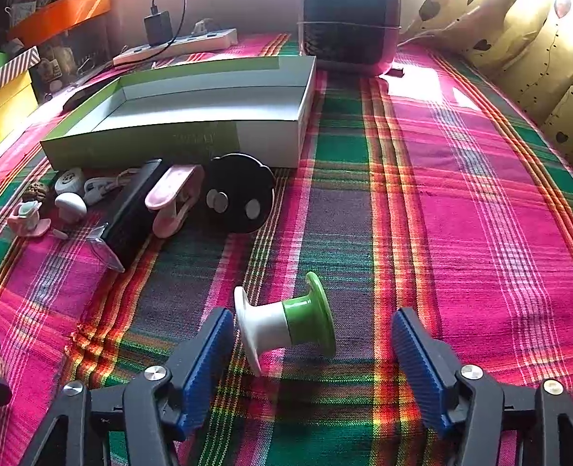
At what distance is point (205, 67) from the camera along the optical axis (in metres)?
0.282

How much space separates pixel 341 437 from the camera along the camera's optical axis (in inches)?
3.57

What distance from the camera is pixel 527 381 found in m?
0.088

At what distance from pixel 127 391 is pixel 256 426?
0.053 m

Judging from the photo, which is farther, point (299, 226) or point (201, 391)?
point (299, 226)

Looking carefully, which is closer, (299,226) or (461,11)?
(299,226)

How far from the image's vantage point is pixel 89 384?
104 millimetres

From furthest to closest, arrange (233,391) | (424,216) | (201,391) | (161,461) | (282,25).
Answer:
(282,25) → (424,216) → (233,391) → (201,391) → (161,461)

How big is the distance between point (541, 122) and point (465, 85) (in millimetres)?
375

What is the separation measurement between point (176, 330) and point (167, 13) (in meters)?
0.605

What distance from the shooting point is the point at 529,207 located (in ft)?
0.532

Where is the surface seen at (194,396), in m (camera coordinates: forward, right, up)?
(0.073, -0.027, -0.045)

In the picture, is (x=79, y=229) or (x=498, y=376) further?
(x=79, y=229)

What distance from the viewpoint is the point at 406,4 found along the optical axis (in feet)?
1.486

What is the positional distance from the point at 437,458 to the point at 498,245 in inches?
4.78

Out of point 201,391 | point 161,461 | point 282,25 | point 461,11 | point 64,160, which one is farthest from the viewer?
point 282,25

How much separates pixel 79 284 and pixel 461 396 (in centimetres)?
18.7

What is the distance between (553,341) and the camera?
99 millimetres

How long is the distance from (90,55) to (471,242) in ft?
2.731

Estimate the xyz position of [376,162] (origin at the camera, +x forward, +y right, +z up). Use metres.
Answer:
(0.196, 0.061, 0.048)

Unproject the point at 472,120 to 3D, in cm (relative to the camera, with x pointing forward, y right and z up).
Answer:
(24.4, 18.4, 11.3)

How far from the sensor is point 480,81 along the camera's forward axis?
13.50 inches

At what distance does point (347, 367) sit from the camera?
11.0 cm
